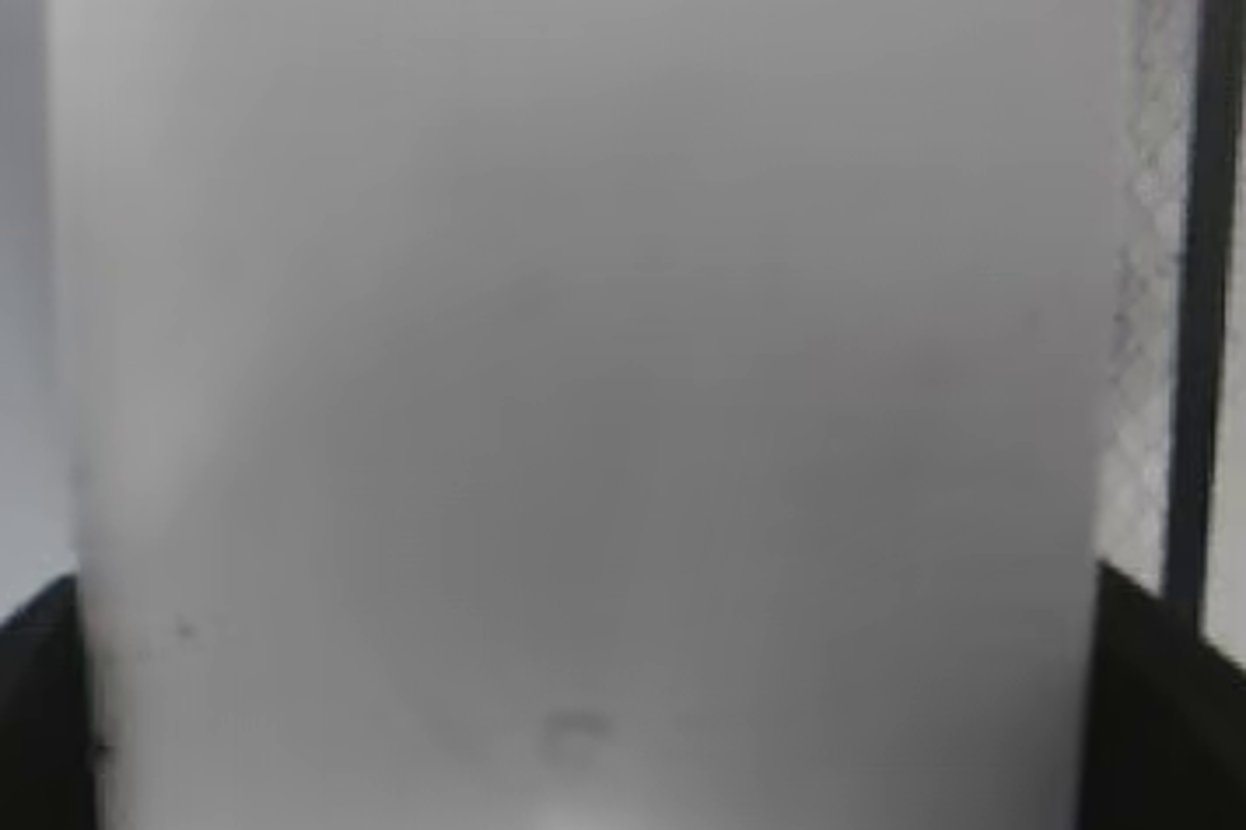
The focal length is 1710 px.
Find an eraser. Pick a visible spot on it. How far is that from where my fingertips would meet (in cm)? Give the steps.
Where the fingertips would meet: at (572, 676), depth ≈ 12.1 cm
Eraser: at (582, 309), depth ≈ 9.4 cm
Ahead = object depth − fingertip depth = 9.4 − 12.1 = -2.7 cm
Right of the fingertips ≈ 0.1 cm
Down from the fingertips ≈ -2.6 cm
Distance = √(ahead² + right² + down²) = √((-2.7)² + 0.1² + (-2.6)²) = 3.7 cm
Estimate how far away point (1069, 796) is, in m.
0.10
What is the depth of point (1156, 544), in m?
0.13
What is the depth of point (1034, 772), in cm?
10.1
